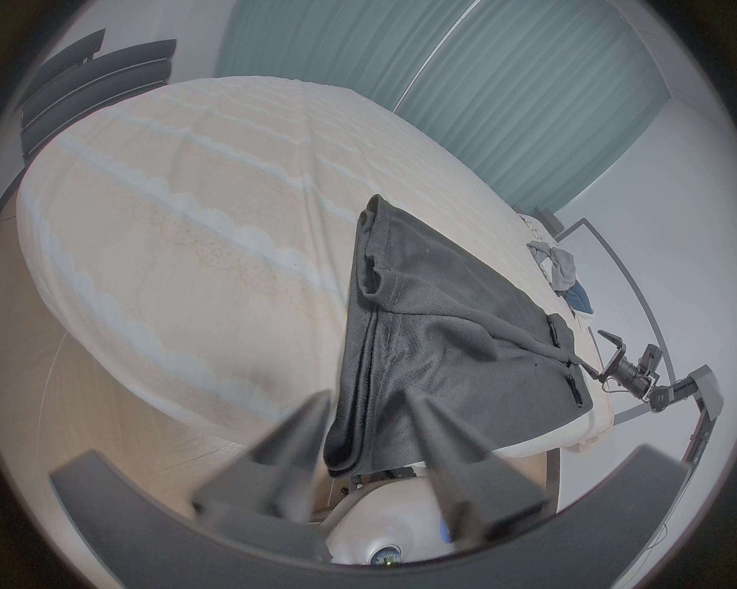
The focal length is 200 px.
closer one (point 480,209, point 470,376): Point 470,376.
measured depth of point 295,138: 188 mm.
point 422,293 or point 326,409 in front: Point 326,409.
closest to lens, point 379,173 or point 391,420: Point 391,420.
